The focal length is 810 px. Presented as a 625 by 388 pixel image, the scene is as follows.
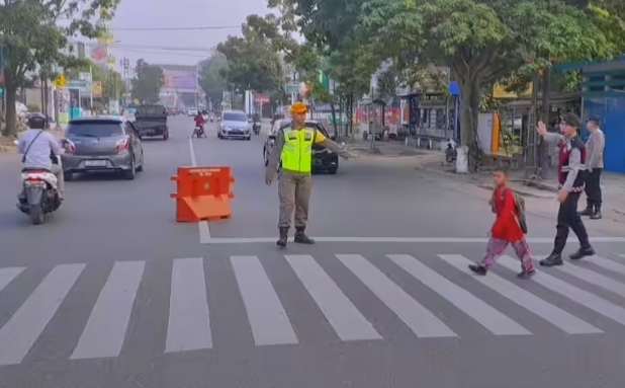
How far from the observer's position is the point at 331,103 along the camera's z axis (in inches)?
1781

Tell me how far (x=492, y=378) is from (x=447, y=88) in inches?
1187

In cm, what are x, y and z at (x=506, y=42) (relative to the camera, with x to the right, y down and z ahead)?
(486, -381, 2034)

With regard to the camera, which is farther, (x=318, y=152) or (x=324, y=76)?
(x=324, y=76)

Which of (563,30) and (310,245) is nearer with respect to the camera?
(310,245)

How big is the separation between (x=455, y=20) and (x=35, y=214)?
11.1 metres

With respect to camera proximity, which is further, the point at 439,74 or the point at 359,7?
the point at 439,74

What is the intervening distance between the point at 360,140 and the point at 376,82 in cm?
853

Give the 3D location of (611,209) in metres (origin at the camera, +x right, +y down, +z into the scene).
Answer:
(5.83, 0.30, 15.80)

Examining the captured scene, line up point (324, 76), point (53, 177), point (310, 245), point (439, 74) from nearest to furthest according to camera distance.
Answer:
point (310, 245) → point (53, 177) → point (439, 74) → point (324, 76)

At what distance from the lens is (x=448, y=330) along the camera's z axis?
6.66m

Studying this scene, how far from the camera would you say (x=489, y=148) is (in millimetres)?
29453

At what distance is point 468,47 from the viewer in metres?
21.5

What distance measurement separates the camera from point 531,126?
23.1 meters

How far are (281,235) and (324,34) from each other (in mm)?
14136

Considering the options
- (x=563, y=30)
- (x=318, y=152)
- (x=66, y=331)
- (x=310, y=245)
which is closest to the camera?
(x=66, y=331)

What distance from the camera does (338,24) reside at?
2231 centimetres

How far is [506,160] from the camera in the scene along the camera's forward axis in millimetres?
25141

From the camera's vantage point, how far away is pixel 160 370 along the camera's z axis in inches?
221

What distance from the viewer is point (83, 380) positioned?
543 cm

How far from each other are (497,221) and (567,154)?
1463mm

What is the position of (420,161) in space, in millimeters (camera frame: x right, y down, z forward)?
(3979, -1195, 29922)

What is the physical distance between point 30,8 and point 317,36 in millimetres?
14699
